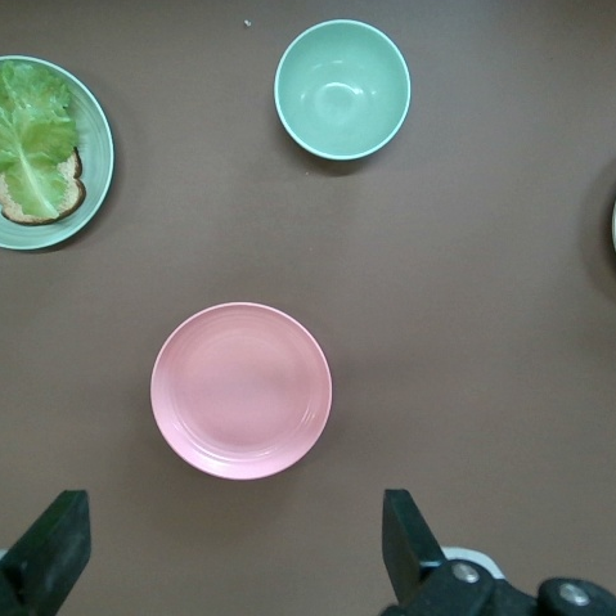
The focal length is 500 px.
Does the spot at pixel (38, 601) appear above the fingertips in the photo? no
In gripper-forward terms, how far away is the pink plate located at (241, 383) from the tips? 15.7 inches
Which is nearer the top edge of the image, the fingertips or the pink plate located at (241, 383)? the pink plate located at (241, 383)
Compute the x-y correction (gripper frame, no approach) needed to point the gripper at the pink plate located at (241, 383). 0.9 inches to the left / 2.1 inches down
